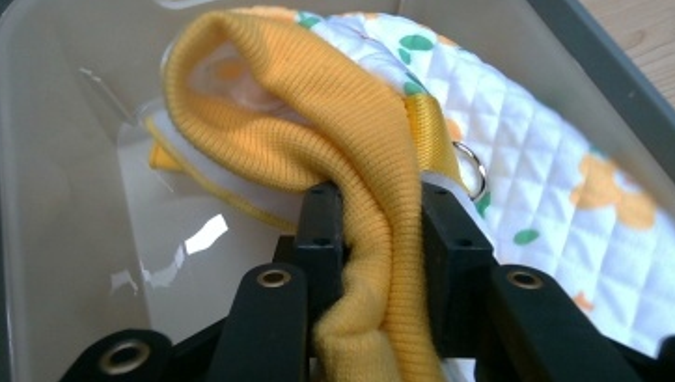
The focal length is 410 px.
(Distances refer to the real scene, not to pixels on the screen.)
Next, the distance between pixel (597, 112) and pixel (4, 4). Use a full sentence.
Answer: The Euclidean distance from pixel (597, 112) to pixel (4, 4) measures 20.6 centimetres.
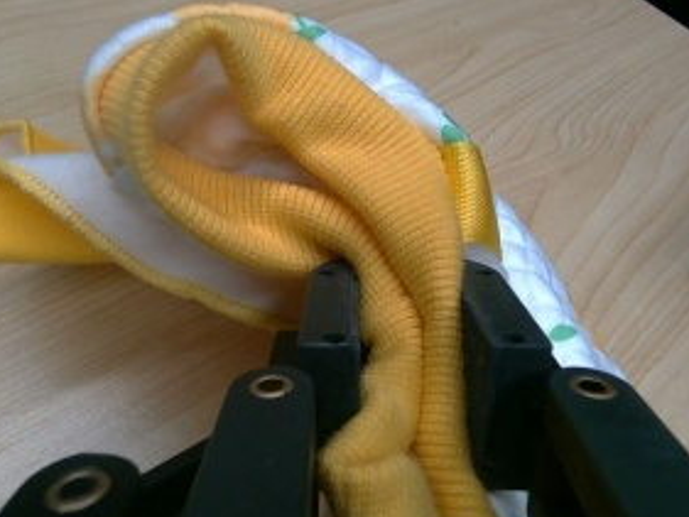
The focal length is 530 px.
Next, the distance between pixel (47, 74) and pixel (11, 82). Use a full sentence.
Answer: The Euclidean distance from pixel (47, 74) to pixel (11, 82) measures 1.5 centimetres.
